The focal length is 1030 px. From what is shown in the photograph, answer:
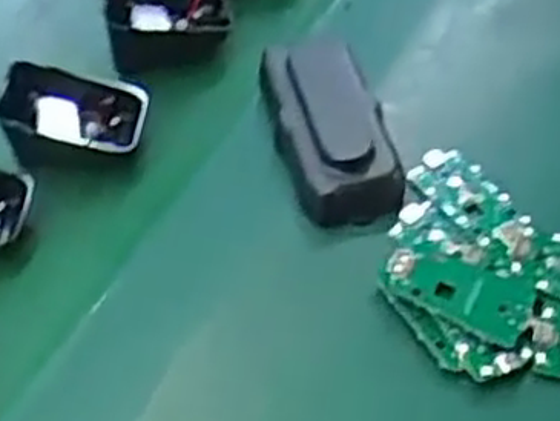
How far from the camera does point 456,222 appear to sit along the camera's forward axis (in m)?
0.48

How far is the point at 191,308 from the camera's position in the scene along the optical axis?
47.0 cm

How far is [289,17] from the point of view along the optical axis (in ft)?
1.91

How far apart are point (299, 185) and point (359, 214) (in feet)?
0.10

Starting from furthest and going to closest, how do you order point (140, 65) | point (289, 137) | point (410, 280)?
point (140, 65) → point (289, 137) → point (410, 280)

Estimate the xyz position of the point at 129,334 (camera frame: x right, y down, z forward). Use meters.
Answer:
(-0.068, 0.056, 0.466)

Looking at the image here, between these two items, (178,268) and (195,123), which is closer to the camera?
(178,268)

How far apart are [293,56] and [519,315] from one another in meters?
0.17

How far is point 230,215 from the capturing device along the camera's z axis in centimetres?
50.2

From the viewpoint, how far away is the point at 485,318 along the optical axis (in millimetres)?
442

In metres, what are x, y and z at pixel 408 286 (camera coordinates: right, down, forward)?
(0.057, 0.033, 0.450)

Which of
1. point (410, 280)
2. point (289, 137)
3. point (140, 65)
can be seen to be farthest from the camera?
point (140, 65)

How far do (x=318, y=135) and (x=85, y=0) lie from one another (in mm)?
236

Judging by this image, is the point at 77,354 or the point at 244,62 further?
the point at 244,62

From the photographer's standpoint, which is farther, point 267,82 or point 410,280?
point 267,82

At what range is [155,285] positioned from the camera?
48.0cm

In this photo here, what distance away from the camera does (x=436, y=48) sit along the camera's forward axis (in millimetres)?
563

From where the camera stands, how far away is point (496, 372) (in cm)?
43.2

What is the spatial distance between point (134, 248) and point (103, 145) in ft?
0.18

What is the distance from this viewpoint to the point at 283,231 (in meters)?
0.49

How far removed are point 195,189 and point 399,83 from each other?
121 mm

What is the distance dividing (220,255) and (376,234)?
0.07 meters

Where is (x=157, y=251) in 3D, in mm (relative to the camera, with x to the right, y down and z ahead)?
(-59, 20, 496)
